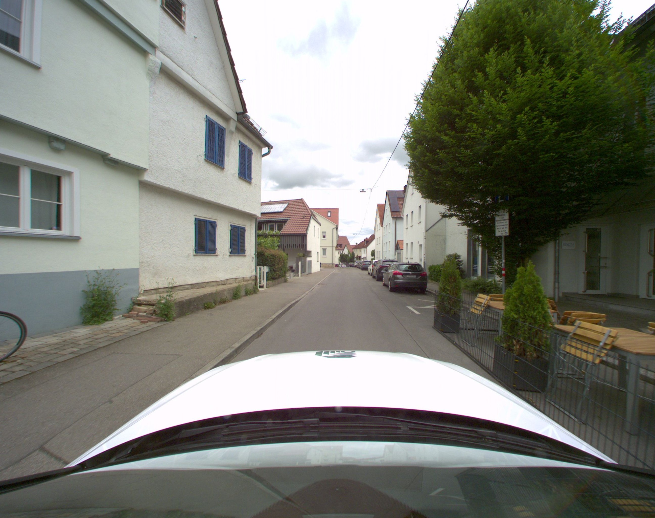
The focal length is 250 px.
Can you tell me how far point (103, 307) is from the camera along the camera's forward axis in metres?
4.96

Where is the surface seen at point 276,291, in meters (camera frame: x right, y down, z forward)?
(-2.50, 1.52, 11.01)

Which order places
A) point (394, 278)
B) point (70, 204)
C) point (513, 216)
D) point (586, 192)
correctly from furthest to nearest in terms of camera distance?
point (394, 278) > point (513, 216) > point (586, 192) > point (70, 204)

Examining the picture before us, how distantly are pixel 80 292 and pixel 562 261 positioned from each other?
12.6 meters

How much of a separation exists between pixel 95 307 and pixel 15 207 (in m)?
2.05

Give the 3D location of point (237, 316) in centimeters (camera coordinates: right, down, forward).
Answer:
(-229, 140, 592)

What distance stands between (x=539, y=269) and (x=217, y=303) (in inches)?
412

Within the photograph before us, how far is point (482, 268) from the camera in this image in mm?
11722

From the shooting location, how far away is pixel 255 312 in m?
6.49

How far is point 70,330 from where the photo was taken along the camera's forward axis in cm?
436

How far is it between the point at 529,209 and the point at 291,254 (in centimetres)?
2133

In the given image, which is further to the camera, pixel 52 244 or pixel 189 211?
pixel 189 211

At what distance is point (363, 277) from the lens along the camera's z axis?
20845 mm

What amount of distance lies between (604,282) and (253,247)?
484 inches

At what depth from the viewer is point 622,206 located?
6130 mm

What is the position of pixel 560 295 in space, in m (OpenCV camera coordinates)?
(7.32, 1.19, 7.84)

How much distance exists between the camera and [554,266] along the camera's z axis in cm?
788

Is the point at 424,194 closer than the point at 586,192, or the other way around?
the point at 586,192

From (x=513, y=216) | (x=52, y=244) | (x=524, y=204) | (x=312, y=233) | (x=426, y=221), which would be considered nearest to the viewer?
(x=52, y=244)

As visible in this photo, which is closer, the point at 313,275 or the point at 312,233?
the point at 313,275

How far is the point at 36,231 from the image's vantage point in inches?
163

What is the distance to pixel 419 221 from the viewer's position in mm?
17585

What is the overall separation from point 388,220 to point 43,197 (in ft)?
121
